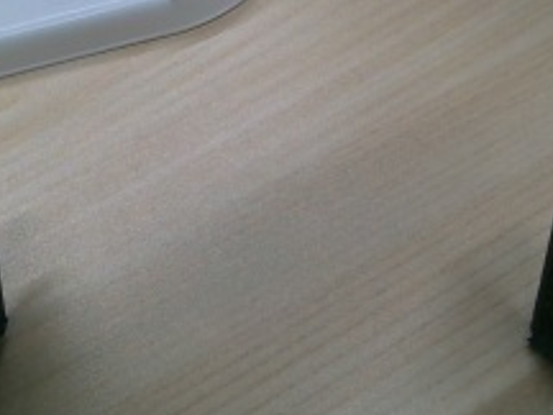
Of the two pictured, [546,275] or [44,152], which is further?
[44,152]

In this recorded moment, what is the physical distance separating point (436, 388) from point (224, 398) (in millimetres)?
37

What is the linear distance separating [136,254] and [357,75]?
0.06m

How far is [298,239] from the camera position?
0.11 metres

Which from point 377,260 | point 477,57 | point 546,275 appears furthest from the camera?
point 477,57

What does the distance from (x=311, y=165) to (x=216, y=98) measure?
2.6 cm

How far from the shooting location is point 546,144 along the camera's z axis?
0.403ft

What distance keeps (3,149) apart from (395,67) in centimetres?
8.7

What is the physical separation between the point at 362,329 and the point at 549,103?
6.8cm

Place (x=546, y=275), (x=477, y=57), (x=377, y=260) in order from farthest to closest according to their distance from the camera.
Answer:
(x=477, y=57), (x=377, y=260), (x=546, y=275)

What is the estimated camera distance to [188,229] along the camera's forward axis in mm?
107

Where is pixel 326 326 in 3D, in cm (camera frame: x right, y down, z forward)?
(0.9, 2.1, 10.2)

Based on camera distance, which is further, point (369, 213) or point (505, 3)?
point (505, 3)

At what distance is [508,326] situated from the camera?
105 millimetres

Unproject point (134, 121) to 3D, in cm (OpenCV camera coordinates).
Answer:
(-3.0, -1.8, 11.6)

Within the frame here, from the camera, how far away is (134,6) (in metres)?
0.12

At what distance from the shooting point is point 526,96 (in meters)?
0.13

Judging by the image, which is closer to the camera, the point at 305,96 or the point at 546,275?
the point at 546,275

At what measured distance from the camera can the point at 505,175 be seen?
119 mm

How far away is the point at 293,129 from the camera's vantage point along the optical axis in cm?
11.9

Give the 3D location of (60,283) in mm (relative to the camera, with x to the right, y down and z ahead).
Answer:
(-40, 14, 100)

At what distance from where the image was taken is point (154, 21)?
122 millimetres

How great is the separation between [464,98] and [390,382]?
2.54 inches
